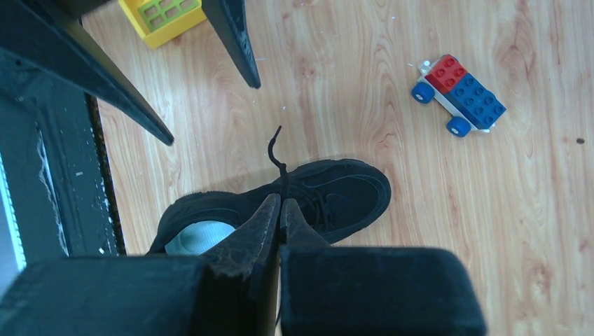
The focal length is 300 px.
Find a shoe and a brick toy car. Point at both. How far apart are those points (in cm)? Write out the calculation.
Shoe: at (339, 189), depth ≈ 33.0 cm
Brick toy car: at (446, 83), depth ≈ 34.7 cm
Difference in the image plane ≈ 17.6 cm
Depth difference = 34.7 - 33.0 = 1.7 cm
Distance = sqrt(difference in the image plane^2 + depth difference^2) = sqrt(17.6^2 + 1.7^2) = 17.7 cm
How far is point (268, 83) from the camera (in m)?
0.389
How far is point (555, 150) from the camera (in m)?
0.404
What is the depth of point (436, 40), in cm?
39.2
